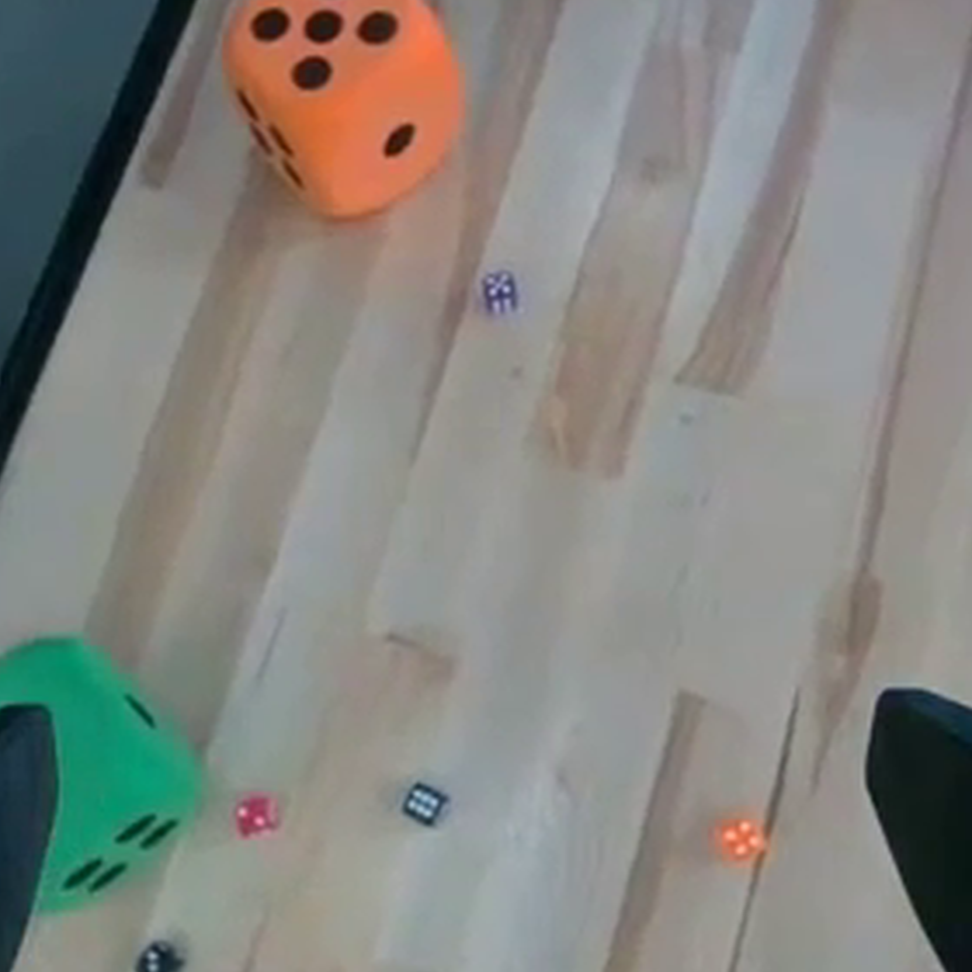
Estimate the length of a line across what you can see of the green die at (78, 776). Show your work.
Actual size ≈ 9.8 cm
Edges: (0, 662), (140, 865)
Apparent size = √((140 - 0)² + (865 - 662)²) = 247 px
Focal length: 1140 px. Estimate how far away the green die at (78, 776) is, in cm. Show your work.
Distance from the camera = focal length · actual size / apparent size = 1140 · 9.8 / 247 = 45.2 cm
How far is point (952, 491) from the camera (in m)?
0.46
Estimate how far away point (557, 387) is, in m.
0.49
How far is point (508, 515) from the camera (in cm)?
48.2
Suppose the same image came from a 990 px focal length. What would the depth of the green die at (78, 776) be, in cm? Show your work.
Distance from the camera = focal length · actual size / apparent size = 990 · 9.8 / 247 = 39.3 cm
